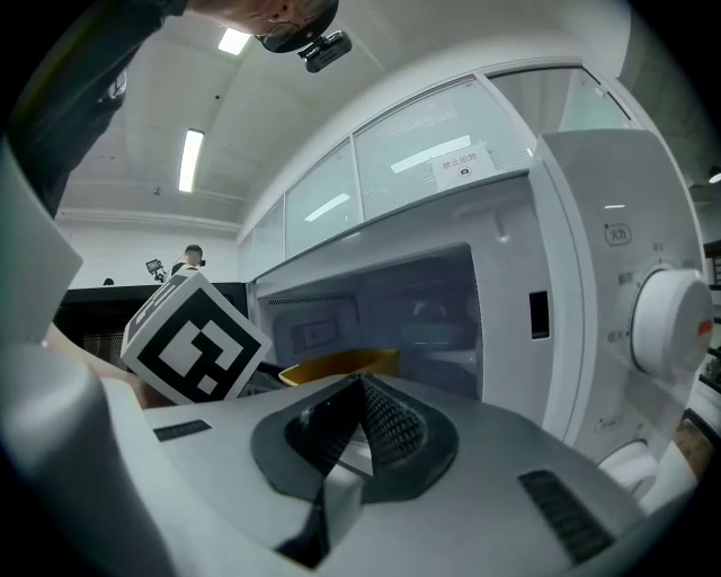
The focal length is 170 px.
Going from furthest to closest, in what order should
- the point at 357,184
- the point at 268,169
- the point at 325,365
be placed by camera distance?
the point at 268,169 > the point at 357,184 > the point at 325,365

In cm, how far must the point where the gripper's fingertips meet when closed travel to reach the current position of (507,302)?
10.0

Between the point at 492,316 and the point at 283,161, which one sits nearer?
the point at 492,316

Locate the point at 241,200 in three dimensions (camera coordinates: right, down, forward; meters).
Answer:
(-2.247, -1.665, 2.618)

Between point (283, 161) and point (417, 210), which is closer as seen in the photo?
point (417, 210)

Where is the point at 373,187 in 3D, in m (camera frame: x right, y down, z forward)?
(0.084, -0.671, 1.038)

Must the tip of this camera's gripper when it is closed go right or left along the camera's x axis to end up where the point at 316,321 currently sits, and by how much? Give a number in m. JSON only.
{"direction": "left", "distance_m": 0.088}

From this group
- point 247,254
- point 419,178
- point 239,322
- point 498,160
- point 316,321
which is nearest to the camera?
point 239,322

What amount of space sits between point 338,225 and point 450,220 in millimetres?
1252

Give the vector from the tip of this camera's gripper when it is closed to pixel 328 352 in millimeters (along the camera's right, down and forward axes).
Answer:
(-67, 93, 265)

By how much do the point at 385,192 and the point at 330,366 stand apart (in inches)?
41.31

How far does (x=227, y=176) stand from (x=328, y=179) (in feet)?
8.74

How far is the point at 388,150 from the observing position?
3.159ft

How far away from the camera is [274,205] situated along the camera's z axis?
6.440 ft

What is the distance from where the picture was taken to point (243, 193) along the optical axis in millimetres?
2836

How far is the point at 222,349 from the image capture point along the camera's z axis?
81 mm

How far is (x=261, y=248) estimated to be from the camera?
2173 millimetres

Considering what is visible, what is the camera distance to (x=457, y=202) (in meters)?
0.08

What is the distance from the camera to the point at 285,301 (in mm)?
276

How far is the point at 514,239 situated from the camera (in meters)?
0.07

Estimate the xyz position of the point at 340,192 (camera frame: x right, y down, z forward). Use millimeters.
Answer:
(-157, -754, 1227)

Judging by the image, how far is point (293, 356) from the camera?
0.966 feet

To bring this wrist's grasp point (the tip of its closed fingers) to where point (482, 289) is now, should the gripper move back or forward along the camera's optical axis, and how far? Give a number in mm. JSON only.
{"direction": "back", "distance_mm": 28}

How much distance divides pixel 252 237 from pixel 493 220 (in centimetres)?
308.1

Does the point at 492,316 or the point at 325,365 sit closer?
the point at 492,316

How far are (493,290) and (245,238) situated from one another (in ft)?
11.58

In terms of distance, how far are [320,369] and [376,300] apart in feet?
0.69
